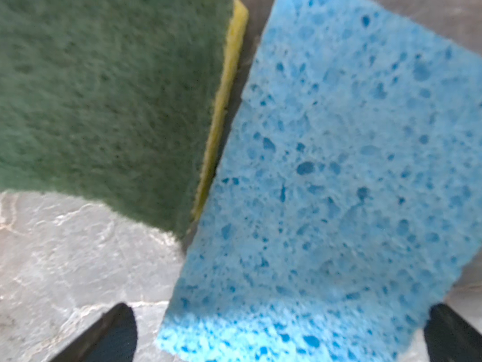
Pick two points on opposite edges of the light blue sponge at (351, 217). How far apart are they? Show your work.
Physical span ≈ 7.4 cm
Endpoints: (223, 152), (459, 272)
Apparent span = √((459 - 223)² + (272 - 152)²) = 265 px
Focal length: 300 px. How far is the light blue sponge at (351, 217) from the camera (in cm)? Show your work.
Depth = focal length × physical span / apparent span = 300 × 7.4 / 265 = 8.4 cm
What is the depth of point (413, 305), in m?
0.091
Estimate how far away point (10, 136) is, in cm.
7.9
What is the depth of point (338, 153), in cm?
8.0
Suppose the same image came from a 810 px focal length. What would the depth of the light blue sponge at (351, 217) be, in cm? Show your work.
Depth = focal length × physical span / apparent span = 810 × 7.4 / 265 = 22.6 cm
